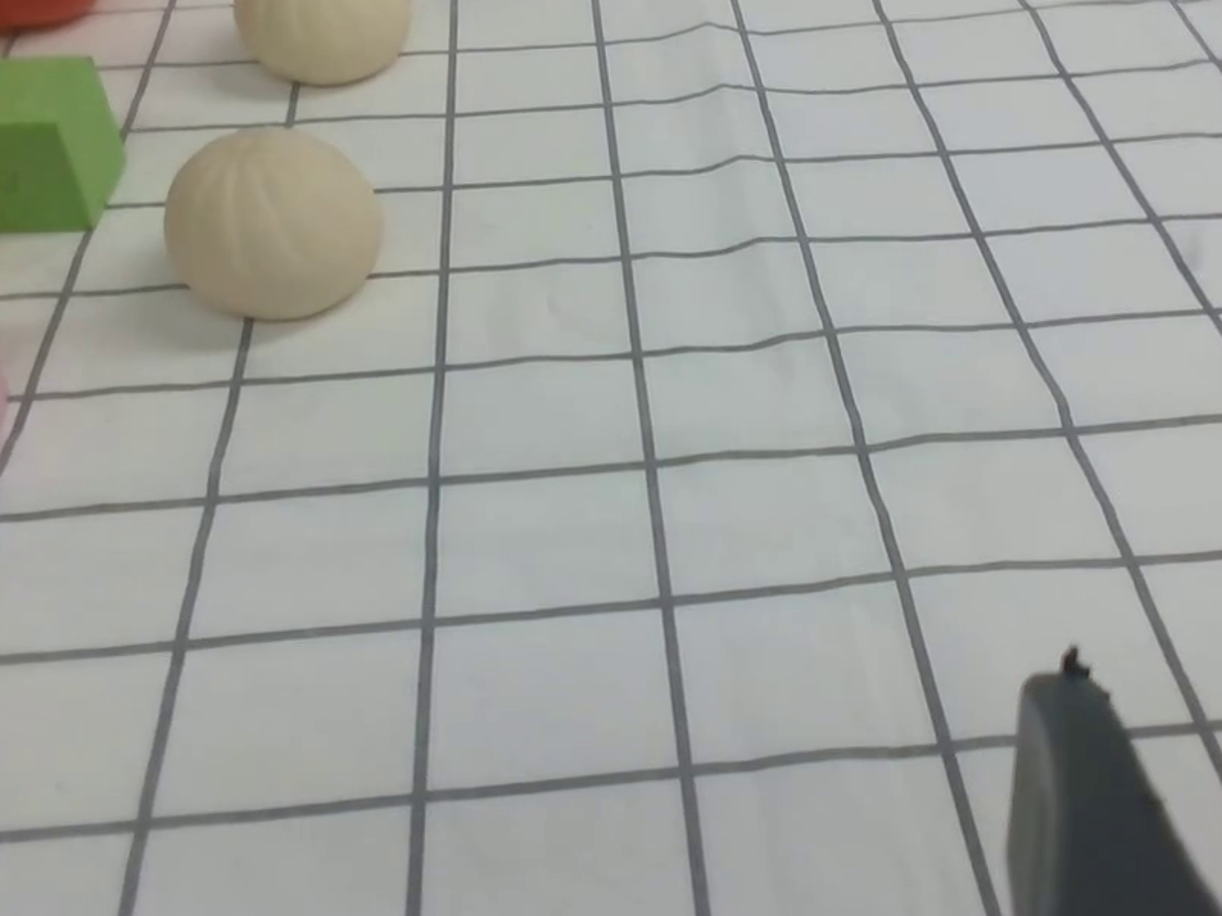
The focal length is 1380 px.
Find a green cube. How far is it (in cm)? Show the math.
Location: (23, 142)
Opposite edges: (21, 58), (26, 229)
Span in pixels = sqrt((26 - 21)^2 + (229 - 58)^2) = 171 px
True span: about 4.7 cm
Distance = focal length * true span / span in pixels = 1380 * 4.7 / 171 = 37.9 cm
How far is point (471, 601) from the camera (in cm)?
28.7
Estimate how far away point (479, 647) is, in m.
0.279
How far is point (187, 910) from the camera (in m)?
0.238
